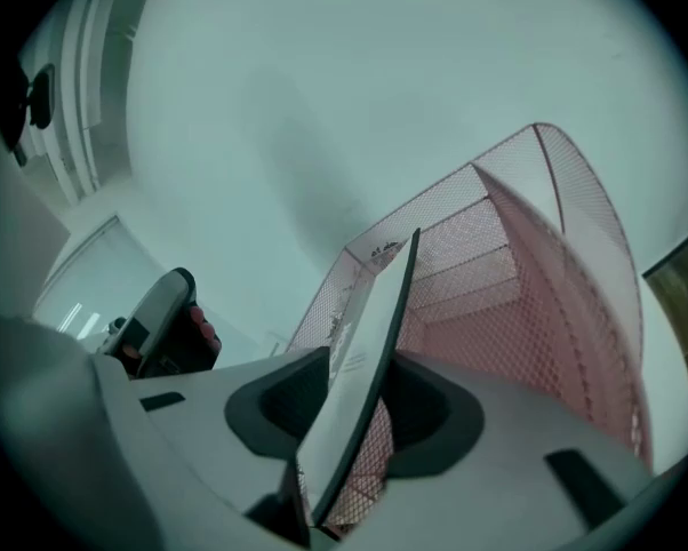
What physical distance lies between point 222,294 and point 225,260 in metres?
0.362

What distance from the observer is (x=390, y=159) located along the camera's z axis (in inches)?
13.79

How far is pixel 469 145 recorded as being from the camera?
270mm

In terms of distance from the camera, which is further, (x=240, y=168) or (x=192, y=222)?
(x=192, y=222)

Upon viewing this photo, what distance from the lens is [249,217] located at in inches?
23.63

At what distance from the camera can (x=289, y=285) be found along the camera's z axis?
77.9 centimetres

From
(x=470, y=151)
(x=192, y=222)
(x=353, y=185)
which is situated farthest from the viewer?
(x=192, y=222)

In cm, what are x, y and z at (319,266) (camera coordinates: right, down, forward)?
(-9.3, -3.2, 65.1)

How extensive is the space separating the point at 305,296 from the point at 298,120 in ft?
2.170

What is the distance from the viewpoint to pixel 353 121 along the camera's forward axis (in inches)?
12.31

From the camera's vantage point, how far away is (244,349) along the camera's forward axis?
1084mm

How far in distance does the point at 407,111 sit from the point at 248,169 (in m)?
0.485

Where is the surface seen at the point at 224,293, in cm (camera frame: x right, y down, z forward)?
(-79.6, 12.5, 103.2)

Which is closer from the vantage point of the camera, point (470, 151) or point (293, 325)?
point (470, 151)

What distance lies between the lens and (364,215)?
1.534ft

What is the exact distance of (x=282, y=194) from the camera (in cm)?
49.7

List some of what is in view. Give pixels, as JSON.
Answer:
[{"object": "organizer", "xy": [522, 276]}, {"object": "notebook", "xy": [380, 310]}]

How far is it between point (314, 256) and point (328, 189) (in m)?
0.258
